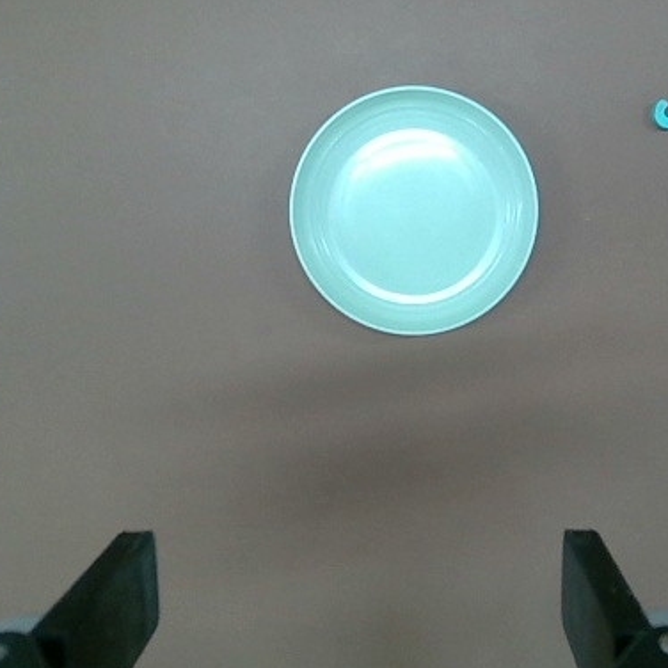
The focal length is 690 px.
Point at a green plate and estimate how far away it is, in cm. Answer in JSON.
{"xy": [413, 198], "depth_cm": 56.3}
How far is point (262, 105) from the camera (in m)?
0.56
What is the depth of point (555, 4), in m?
0.55
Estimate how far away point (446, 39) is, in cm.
55.6
